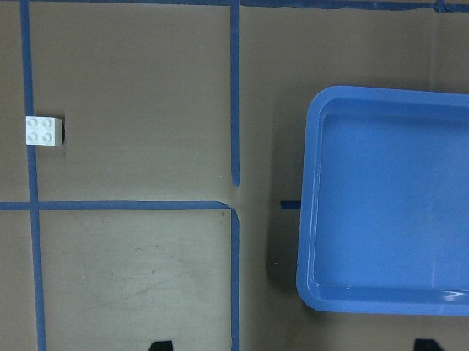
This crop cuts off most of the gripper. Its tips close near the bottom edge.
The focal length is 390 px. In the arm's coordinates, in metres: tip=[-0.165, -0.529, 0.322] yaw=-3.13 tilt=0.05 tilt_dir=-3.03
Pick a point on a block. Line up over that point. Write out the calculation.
Block: pixel (42, 130)
Where the gripper would land: (262, 222)
Gap right in the picture ≈ -0.256 m
Gap up in the picture ≈ 0.115 m
Picture right, in the arm's axes = (cos(yaw), sin(yaw)) = (cos(-3.13), sin(-3.13)) = (-1.000, -0.012)
Picture up, in the arm's axes = (-sin(yaw), cos(yaw)) = (0.012, -1.000)
Move = gap right × picture right + gap up × picture up = -0.256 × (-1.000, -0.012) + 0.115 × (0.012, -1.000) = (0.257, -0.112) m
New position = tip + move = (-0.165, -0.529) + (0.257, -0.112) = (0.092, -0.641) m
Distance to move = √(0.257² + (-0.112)²) = 0.280 m
Already lined up (within 0.02 m)? 0.280 ≥ 0.02, so no
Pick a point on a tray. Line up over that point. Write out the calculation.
Tray: pixel (417, 201)
Where the gripper would land: (262, 222)
Gap right in the picture ≈ 0.197 m
Gap up in the picture ≈ 0.026 m
Picture right, in the arm's axes = (cos(yaw), sin(yaw)) = (cos(-3.13), sin(-3.13)) = (-1.000, -0.012)
Picture up, in the arm's axes = (-sin(yaw), cos(yaw)) = (0.012, -1.000)
Move = gap right × picture right + gap up × picture up = 0.197 × (-1.000, -0.012) + 0.026 × (0.012, -1.000) = (-0.197, -0.028) m
New position = tip + move = (-0.165, -0.529) + (-0.197, -0.028) = (-0.362, -0.557) m
Distance to move = √((-0.197)² + (-0.028)²) = 0.199 m
Already lined up (within 0.02 m)? 0.199 ≥ 0.02, so no
